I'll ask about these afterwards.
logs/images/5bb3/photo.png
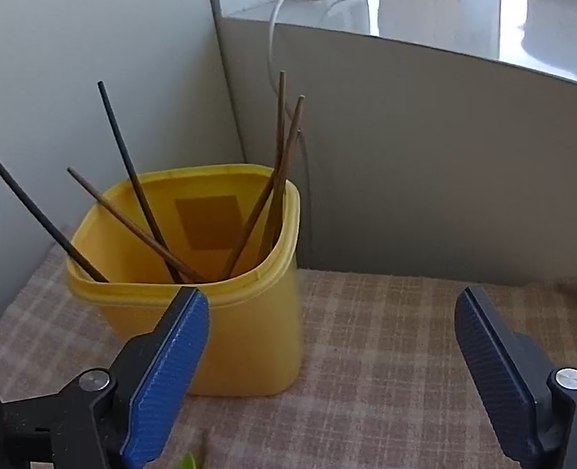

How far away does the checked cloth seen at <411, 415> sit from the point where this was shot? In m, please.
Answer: 0.278
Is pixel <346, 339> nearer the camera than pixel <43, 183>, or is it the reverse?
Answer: pixel <346, 339>
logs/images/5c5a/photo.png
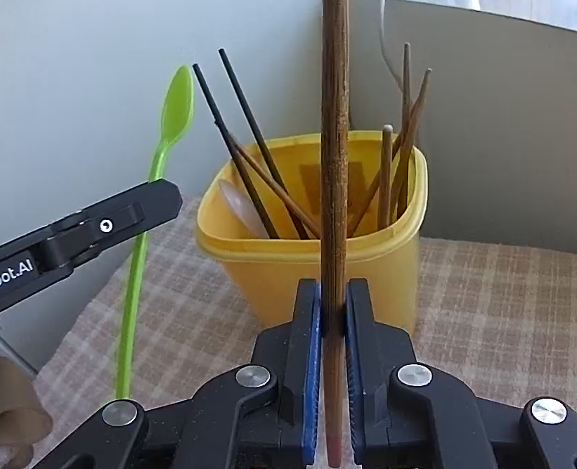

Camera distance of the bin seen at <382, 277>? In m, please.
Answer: 0.247
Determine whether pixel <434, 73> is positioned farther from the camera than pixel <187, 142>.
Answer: no
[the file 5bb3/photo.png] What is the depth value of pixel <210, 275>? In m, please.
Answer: 0.348
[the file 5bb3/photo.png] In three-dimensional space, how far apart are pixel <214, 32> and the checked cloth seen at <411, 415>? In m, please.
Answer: 0.497
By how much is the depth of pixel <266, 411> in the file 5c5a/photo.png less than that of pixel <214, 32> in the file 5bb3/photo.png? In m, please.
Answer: 0.441
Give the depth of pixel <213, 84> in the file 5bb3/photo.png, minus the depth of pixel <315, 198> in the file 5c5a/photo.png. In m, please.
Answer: 0.211
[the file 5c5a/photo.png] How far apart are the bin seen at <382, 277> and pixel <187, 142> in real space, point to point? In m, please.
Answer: 0.361
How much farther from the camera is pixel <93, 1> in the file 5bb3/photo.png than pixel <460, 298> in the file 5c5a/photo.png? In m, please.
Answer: 0.061
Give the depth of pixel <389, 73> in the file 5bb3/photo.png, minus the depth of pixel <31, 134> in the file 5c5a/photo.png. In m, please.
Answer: -0.059
